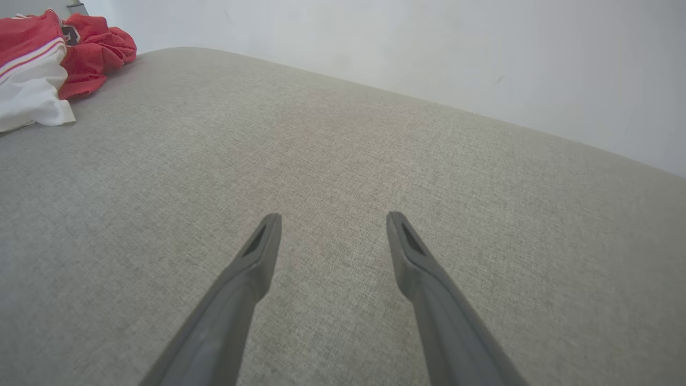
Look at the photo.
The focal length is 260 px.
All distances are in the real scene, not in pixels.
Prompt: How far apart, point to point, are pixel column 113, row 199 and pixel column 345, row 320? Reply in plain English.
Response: As the crow flies, pixel column 113, row 199 to pixel column 345, row 320 is 0.174m.

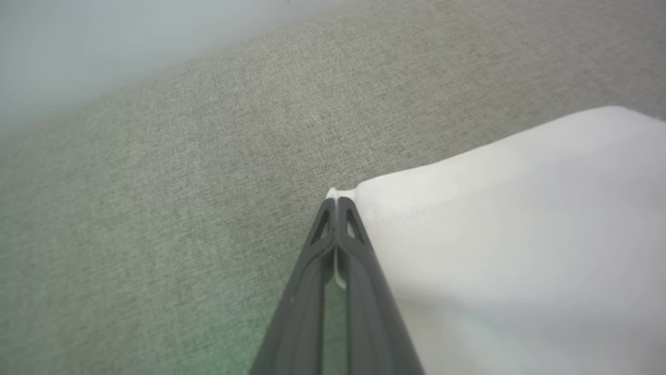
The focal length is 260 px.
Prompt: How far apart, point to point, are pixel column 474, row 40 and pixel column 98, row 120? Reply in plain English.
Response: As the crow flies, pixel column 474, row 40 to pixel column 98, row 120 is 0.191m.

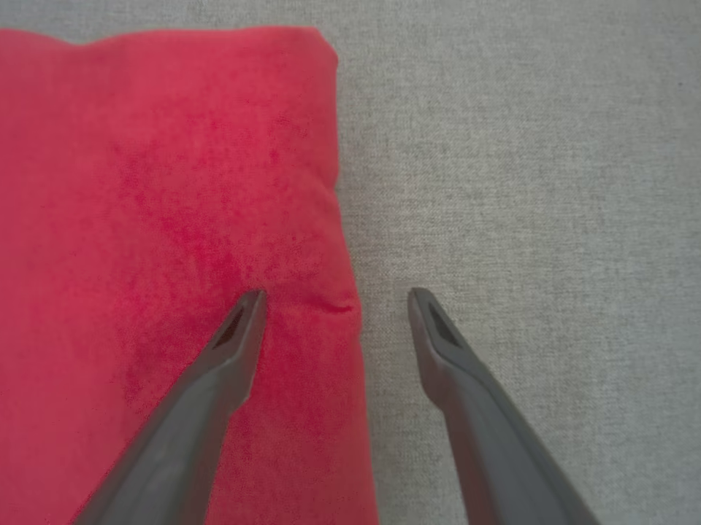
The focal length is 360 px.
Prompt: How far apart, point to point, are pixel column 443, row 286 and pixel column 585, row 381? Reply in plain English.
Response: As the crow flies, pixel column 443, row 286 to pixel column 585, row 381 is 0.061m.

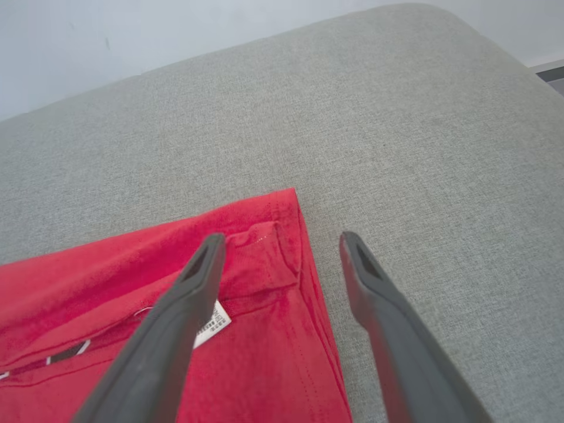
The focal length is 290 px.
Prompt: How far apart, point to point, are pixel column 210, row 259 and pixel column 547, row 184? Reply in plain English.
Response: As the crow flies, pixel column 210, row 259 to pixel column 547, row 184 is 0.232m.

